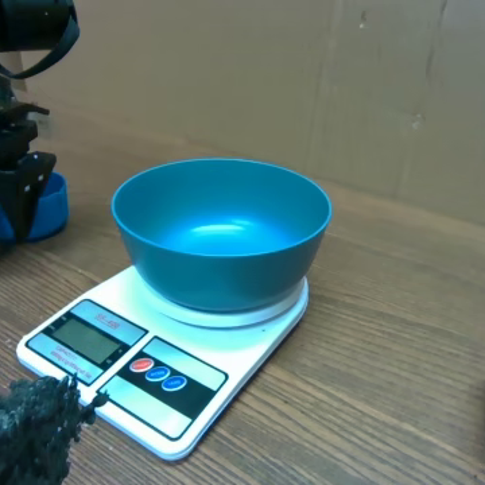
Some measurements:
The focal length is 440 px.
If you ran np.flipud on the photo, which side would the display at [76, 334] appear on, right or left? left
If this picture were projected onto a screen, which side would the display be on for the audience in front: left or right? left
